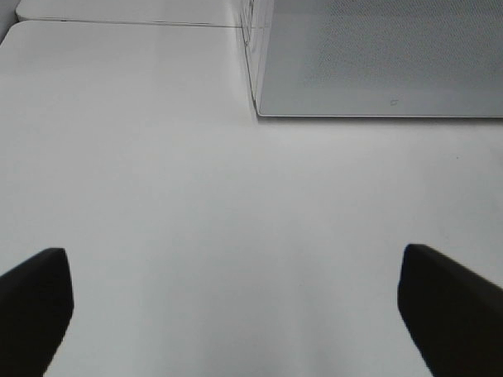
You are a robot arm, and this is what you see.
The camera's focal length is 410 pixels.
Looking through the wrist camera, the vertical separation between the gripper's forward line and the microwave at (332, 52) is 0.034 metres up.
For the fingertips to be even with the microwave at (332, 52), the arm must advance 0.340 metres.
The TCP must translate sideways to align with the microwave at (332, 52), by 0.105 metres to the right.
